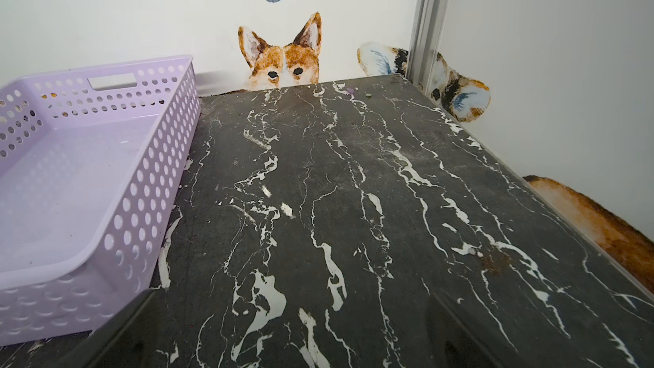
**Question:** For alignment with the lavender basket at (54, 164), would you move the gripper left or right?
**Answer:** Left

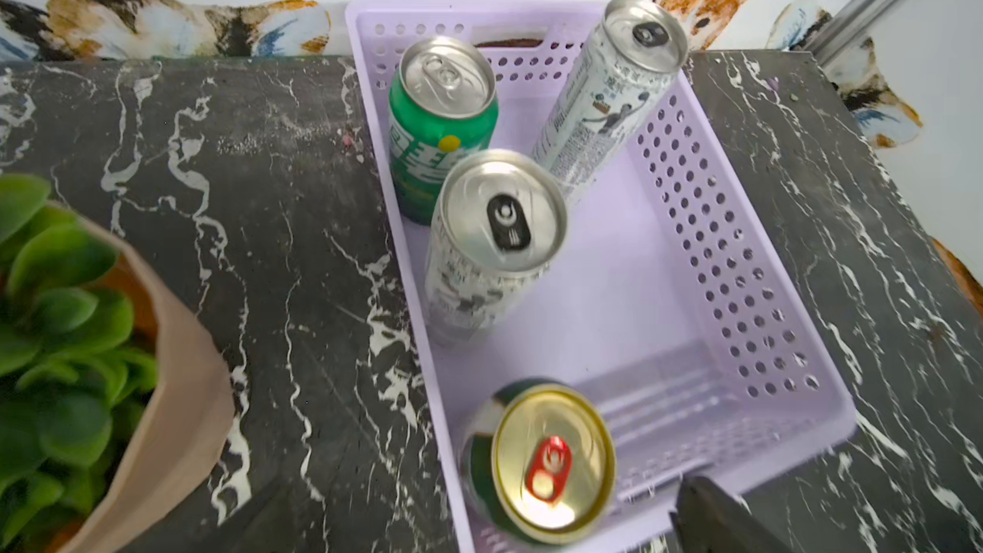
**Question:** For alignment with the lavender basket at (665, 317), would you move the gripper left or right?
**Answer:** Right

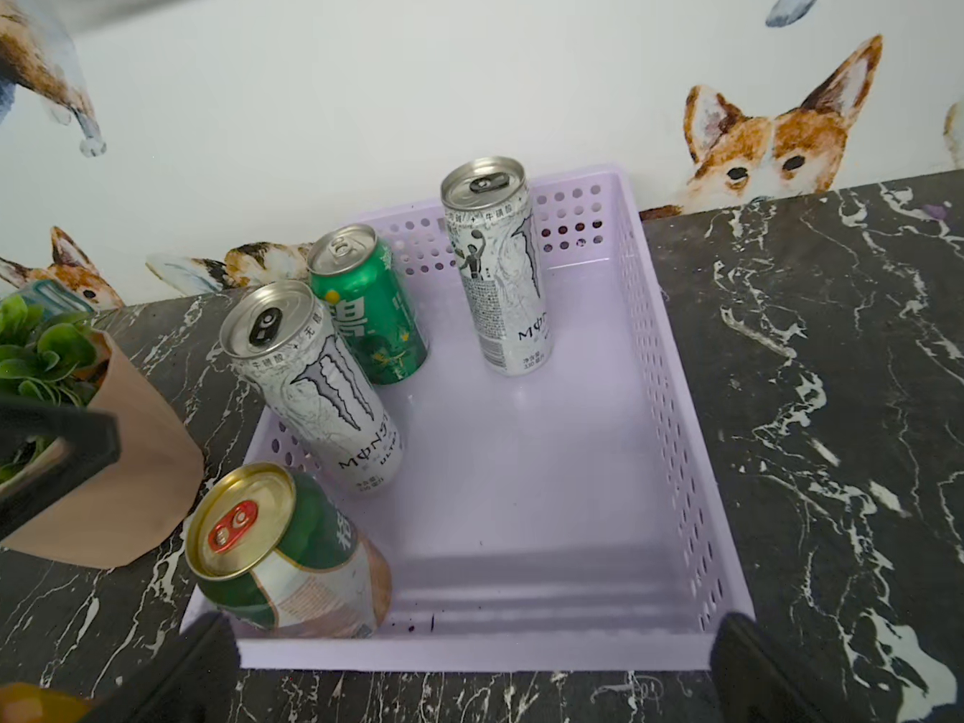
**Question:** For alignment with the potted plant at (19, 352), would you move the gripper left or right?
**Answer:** Left

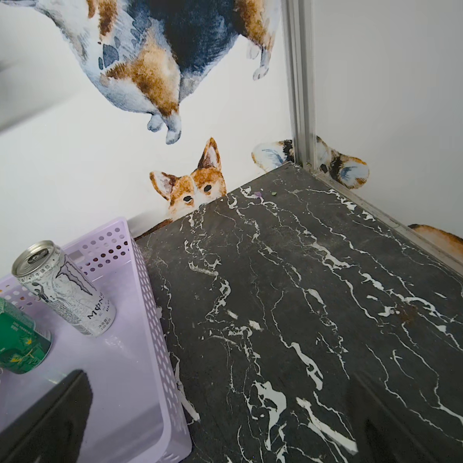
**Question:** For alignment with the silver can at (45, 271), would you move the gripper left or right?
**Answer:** Left

